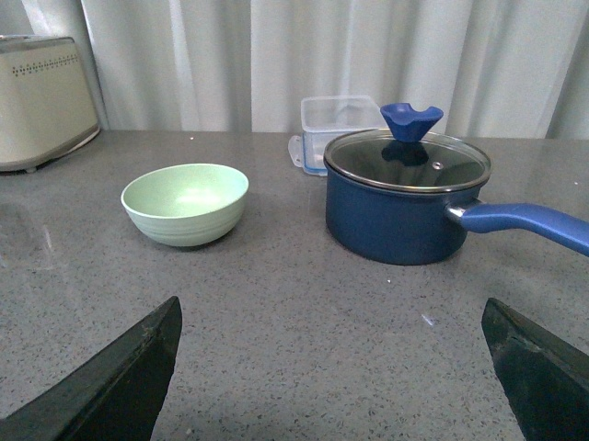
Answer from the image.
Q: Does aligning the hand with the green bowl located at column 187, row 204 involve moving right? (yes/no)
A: No.
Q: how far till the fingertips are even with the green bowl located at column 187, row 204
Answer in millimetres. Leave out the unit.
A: 324
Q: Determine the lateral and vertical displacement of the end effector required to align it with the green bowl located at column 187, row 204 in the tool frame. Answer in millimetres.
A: 141 to the left and 133 down
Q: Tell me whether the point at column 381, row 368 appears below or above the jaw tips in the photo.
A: Below.
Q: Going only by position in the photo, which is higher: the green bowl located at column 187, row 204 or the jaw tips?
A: The green bowl located at column 187, row 204.
